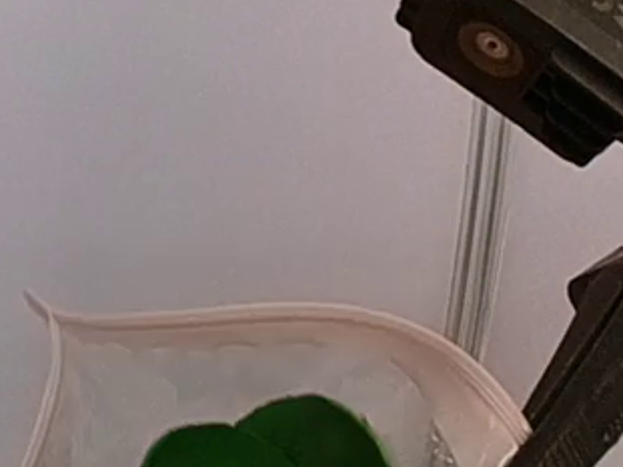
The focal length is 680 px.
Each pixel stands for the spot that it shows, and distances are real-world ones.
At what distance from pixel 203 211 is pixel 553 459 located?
1.511 ft

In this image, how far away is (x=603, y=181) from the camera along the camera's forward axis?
59.7cm

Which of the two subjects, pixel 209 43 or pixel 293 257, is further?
pixel 293 257

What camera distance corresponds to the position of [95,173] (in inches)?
19.14

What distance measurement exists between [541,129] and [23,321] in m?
0.436

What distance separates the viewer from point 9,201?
17.86 inches

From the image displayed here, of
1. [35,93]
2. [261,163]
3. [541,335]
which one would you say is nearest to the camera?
[35,93]

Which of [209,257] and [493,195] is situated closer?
[209,257]

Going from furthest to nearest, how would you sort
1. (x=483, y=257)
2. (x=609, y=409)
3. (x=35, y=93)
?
(x=483, y=257) → (x=35, y=93) → (x=609, y=409)

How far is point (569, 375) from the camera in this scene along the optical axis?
121mm

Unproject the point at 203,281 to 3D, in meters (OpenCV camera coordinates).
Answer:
(-0.090, 0.040, 0.556)

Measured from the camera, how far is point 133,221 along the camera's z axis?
1.677 ft

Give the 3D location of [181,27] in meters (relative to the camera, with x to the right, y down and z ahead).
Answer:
(-0.099, -0.161, 0.502)

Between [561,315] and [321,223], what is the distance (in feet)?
0.847

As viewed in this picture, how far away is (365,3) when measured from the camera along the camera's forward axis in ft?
1.951

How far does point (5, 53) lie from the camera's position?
16.96 inches

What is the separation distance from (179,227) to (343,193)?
163 millimetres

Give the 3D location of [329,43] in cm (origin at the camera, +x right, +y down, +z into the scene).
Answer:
(1.7, -16.7, 58.1)

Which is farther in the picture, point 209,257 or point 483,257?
point 483,257

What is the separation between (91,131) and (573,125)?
41.1 centimetres

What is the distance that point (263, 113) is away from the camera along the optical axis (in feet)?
1.831

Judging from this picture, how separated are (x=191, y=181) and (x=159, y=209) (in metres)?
0.035

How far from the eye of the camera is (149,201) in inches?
20.31
